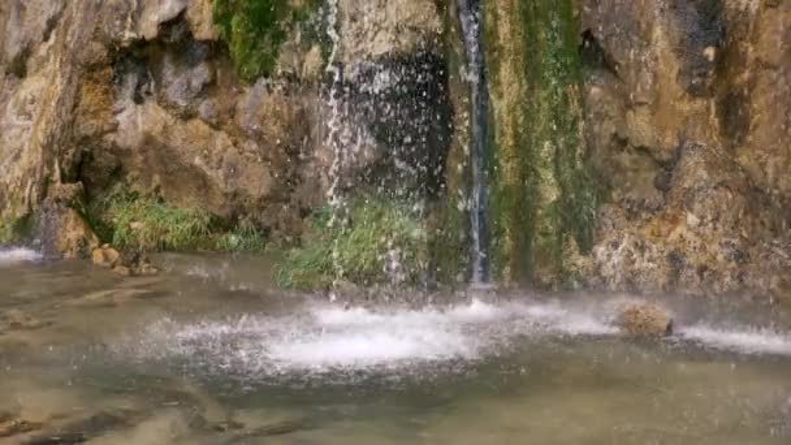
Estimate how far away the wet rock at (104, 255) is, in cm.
1021.9
